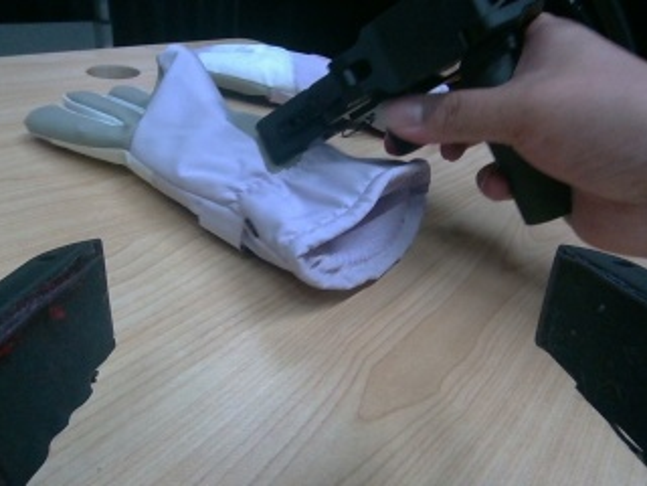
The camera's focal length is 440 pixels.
Input: i need the depth for the spot at pixel column 85, row 61
Answer in cm.
Output: Around 42.4 cm
Input: i need the depth for the spot at pixel column 211, row 183
Answer in cm.
Output: Around 20.2 cm
Input: i need the depth for the spot at pixel column 482, row 88
Answer in cm.
Output: Around 18.9 cm
Input: i need the depth for the spot at pixel column 154, row 450
Answer in cm.
Output: Around 12.6 cm
Input: i need the depth for the spot at pixel column 585, row 239
Answer in cm.
Output: Around 20.0 cm
Input: i need the depth for the spot at pixel column 520, row 185
Answer in cm.
Output: Around 20.2 cm
